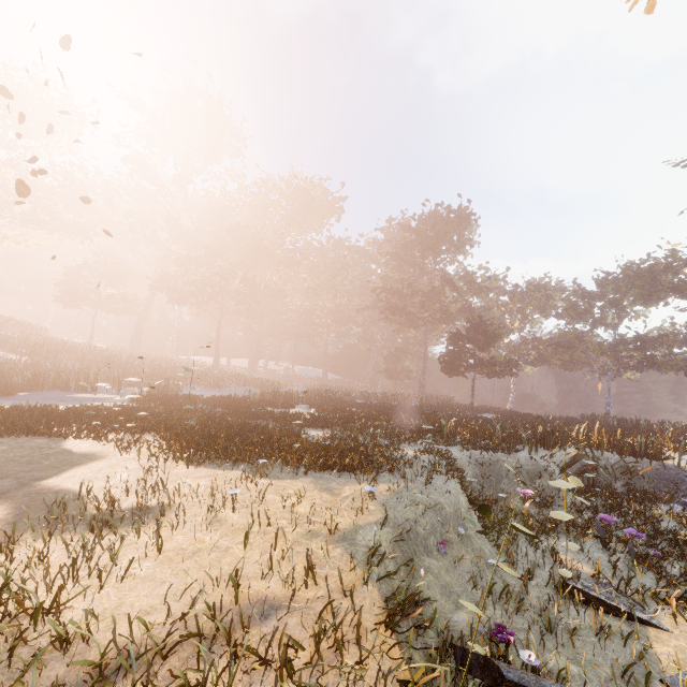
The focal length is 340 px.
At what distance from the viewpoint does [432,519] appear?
630 centimetres

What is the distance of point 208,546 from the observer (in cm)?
459

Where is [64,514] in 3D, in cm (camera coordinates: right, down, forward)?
(-449, 276, 554)

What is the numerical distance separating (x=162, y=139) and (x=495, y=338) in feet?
177

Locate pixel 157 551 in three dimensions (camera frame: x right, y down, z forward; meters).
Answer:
(-2.40, 2.67, 4.42)

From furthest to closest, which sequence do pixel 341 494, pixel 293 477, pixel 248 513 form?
pixel 293 477
pixel 341 494
pixel 248 513

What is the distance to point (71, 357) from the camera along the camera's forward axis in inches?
1196

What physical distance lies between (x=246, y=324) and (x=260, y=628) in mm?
77756

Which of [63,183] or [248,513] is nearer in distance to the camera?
[248,513]

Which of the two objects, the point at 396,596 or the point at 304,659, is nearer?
the point at 304,659

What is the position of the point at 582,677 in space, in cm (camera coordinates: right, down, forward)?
(279, 391, 402)

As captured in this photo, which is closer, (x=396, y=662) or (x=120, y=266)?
(x=396, y=662)

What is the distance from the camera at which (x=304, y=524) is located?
5.29 metres

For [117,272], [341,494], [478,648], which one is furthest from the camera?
[117,272]

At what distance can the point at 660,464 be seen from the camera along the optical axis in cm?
1292

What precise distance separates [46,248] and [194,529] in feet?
178

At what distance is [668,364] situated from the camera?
3759 centimetres

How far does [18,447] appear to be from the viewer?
26.7 feet

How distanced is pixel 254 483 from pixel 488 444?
33.2 ft

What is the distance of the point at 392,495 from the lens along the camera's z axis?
6.71m

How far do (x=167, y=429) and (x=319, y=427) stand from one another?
5.68 metres

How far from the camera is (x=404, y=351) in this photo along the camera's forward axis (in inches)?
2121

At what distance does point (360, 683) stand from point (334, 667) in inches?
10.3
